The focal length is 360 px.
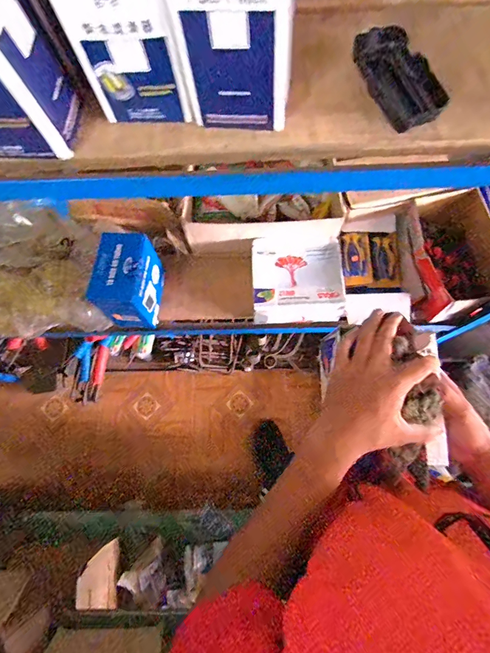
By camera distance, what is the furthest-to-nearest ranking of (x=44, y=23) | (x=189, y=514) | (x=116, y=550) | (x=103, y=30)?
(x=189, y=514)
(x=116, y=550)
(x=44, y=23)
(x=103, y=30)

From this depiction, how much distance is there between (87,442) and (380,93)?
148.3 cm

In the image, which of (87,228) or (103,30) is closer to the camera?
(103,30)

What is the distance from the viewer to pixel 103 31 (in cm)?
27.7

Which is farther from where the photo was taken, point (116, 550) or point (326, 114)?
point (116, 550)

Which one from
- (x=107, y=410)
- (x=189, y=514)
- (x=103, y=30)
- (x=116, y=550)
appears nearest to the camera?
(x=103, y=30)

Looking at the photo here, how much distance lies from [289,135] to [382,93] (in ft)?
0.32

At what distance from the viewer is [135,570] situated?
3.836 ft

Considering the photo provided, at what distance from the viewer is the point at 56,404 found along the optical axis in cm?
150.5

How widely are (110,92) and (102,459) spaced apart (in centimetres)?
139.2

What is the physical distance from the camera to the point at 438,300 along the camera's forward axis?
795 millimetres

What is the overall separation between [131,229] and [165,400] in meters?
0.96

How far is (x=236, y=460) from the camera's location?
1470 millimetres

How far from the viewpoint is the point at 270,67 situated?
0.29 m

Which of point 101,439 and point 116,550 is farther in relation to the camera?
point 101,439

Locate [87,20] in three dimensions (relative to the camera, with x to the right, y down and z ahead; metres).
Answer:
(-0.119, -0.233, 0.270)

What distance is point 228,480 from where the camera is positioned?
1418 mm

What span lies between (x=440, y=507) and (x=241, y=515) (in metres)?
0.98

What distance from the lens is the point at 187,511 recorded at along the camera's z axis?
1.33 meters

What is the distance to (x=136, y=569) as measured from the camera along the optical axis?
117.1cm

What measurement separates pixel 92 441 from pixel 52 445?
14.3cm

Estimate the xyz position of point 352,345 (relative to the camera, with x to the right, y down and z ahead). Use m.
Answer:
(0.129, 0.022, 0.428)

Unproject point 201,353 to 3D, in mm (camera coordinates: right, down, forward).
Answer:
(-167, 104, 1361)
